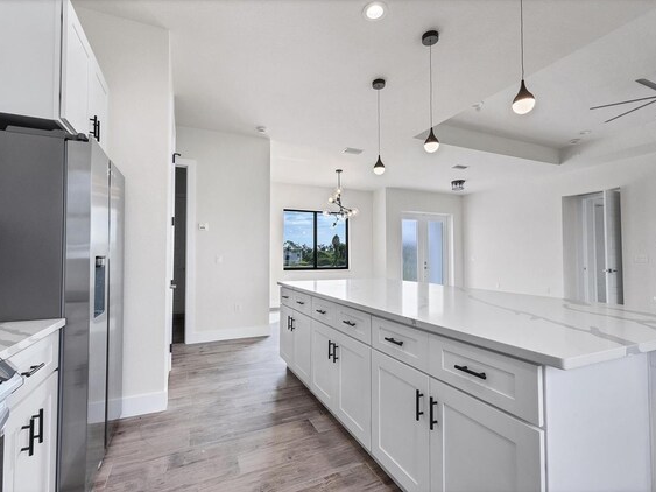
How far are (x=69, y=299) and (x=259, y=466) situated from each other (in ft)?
4.34

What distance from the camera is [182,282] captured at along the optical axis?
602 cm

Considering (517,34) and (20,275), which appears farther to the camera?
(517,34)

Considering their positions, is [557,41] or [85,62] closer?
[85,62]

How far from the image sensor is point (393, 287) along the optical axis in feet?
8.58

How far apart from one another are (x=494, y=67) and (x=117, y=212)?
3221 mm

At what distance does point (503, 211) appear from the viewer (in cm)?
747

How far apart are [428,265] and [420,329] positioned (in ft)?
24.6

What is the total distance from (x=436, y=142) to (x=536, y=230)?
539cm

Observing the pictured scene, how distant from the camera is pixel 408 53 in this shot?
2550 mm

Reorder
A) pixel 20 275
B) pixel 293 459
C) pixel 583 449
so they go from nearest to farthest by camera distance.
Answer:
pixel 583 449 → pixel 20 275 → pixel 293 459

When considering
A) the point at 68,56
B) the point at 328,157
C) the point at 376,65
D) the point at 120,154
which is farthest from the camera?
the point at 328,157

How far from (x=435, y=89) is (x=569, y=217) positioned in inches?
198

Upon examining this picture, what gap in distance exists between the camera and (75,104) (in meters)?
1.58

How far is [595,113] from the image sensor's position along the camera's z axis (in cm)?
389

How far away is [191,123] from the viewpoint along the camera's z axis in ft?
13.1

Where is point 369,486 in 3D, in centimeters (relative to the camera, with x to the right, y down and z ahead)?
(22, 123, 157)

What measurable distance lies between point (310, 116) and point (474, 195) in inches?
243

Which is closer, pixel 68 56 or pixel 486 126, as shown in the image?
pixel 68 56

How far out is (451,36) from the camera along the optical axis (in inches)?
92.4

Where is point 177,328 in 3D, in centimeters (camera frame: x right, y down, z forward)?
(-248, 135, 506)

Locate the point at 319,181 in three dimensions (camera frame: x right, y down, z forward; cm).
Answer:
(-19, -153, 722)

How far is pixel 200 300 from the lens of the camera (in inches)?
165
